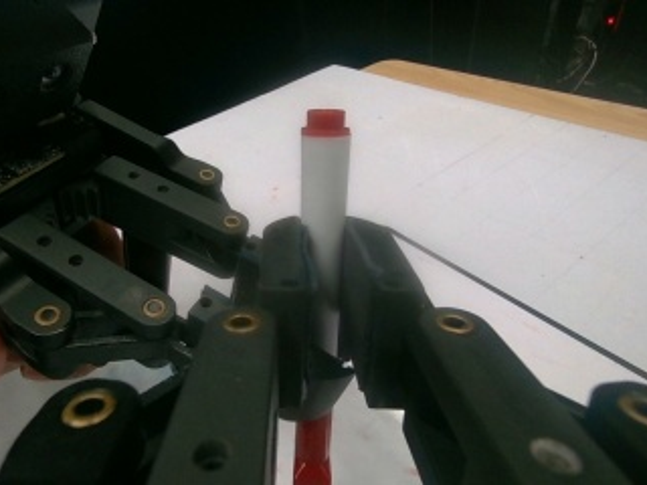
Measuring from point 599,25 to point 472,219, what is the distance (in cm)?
171.2

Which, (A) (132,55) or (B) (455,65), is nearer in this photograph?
(A) (132,55)

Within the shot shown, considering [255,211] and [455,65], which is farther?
[455,65]

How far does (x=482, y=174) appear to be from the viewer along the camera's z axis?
0.341 m

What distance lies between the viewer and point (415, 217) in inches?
12.19

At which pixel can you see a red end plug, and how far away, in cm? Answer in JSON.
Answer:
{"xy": [324, 122], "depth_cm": 8.6}

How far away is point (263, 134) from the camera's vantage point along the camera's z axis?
443mm

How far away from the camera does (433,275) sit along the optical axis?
259 millimetres

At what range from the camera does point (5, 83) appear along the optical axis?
10.9 cm

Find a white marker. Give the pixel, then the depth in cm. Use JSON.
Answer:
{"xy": [324, 199], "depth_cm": 8.7}

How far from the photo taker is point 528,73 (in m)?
1.528

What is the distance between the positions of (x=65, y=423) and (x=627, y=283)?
0.895 ft

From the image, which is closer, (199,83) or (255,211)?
(255,211)

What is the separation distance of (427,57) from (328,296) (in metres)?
1.454

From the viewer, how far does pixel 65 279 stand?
0.106 meters

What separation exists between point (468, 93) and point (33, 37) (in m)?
0.461

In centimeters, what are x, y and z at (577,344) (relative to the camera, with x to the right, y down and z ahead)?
(11.7, 4.7, 21.4)

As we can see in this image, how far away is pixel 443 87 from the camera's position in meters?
0.516

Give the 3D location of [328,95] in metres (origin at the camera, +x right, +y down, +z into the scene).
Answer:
(0.005, -0.166, 0.500)
